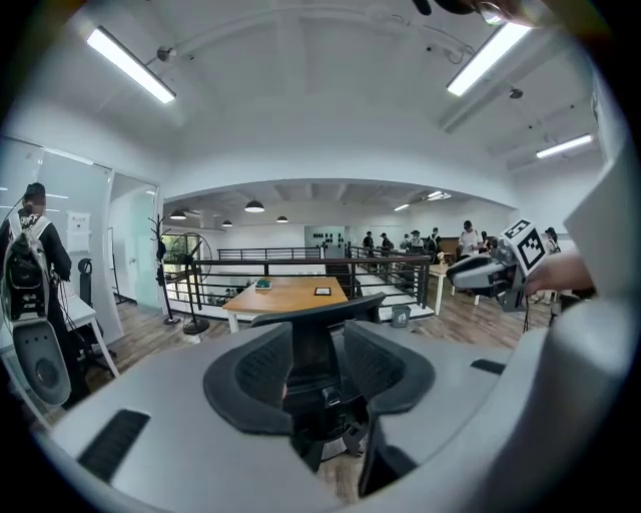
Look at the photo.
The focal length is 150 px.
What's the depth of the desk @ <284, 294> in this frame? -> about 1.404 meters
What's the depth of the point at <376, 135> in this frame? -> about 1.953 meters
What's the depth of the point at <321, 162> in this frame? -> about 1.953 meters
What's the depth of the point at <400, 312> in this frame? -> about 1.918 meters
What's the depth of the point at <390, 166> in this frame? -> about 1.989 meters
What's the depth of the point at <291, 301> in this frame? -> about 1.238 meters
